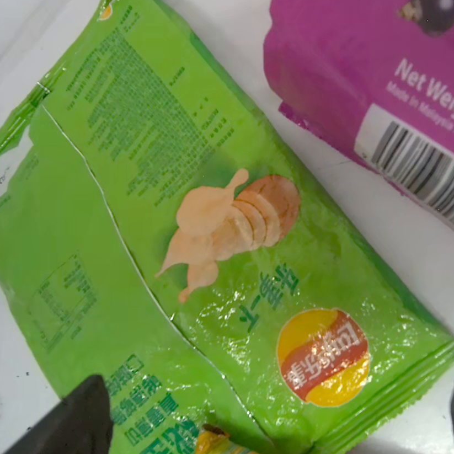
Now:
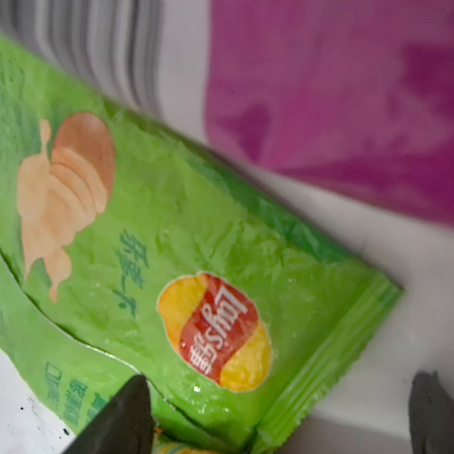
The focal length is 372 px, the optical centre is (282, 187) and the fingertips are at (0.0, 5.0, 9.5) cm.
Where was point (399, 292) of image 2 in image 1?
out of view
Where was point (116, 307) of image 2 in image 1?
[236, 319]
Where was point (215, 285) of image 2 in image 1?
[342, 320]
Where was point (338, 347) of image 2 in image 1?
[410, 385]
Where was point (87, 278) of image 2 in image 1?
[224, 290]
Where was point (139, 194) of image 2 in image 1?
[306, 243]
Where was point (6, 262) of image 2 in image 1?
[132, 257]
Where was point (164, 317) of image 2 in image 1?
[283, 336]
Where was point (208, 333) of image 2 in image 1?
[320, 355]
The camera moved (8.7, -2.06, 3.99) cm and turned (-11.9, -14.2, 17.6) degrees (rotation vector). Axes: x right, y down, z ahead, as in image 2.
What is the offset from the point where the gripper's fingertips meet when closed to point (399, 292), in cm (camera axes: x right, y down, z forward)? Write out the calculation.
Match in image 1: out of view, so can't triangulate
Depth by eye ≈ 8.8 cm
Right of the camera ≈ 2.8 cm
Down from the camera ≈ 2.3 cm
From the fingertips = (right, down, depth) - fingertips = (2.8, 2.3, 8.8) - (0.0, 5.0, 9.5) = (2.8, -2.7, -0.7) cm
Between the fingers? no
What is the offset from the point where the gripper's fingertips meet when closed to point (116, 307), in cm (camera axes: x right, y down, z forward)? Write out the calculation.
Match in image 1: (236, 319)
Lens distortion: small
Corrected for the turn = (236, 319) rotated by (11.9, 14.2, -17.6) degrees = (357, 232)
Shift in x = 357 - 116 = 241 px
Pixels from centre = 357 - 282 = 75 px
Depth = (focal length * move right - pixels from centre * move ahead) / shift = (372 * 8.7 - 75 * 3.99) / 241 = (3236.4 - 299.25) / 241 = 2937.15 / 241 = 12.2 cm
Right of the camera ≈ -5.4 cm
Down from the camera ≈ 3.7 cm
From the fingertips = (right, down, depth) - fingertips = (-5.4, 3.7, 12.2) - (0.0, 5.0, 9.5) = (-5.4, -1.3, 2.7) cm
Between the fingers? no
